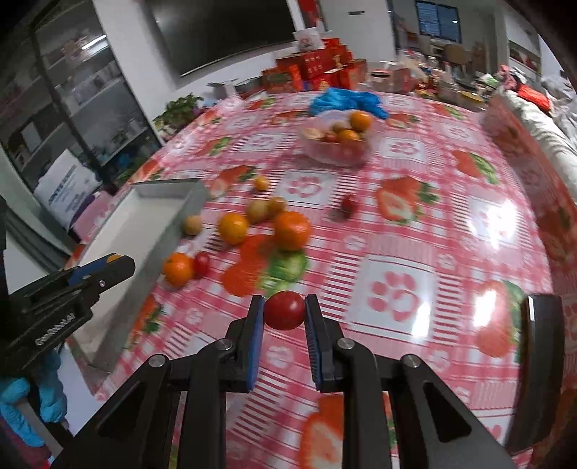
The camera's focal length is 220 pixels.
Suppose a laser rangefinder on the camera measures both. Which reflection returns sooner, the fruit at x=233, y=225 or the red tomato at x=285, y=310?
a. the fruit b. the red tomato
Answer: b.
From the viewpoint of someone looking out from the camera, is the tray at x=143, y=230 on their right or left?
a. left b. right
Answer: a.
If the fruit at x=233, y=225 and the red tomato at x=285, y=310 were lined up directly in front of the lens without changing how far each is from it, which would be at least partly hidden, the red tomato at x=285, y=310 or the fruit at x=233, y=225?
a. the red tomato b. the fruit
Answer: b.
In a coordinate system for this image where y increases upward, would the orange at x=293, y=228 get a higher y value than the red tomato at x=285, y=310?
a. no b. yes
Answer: b.
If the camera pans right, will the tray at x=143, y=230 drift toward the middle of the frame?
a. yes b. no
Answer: b.
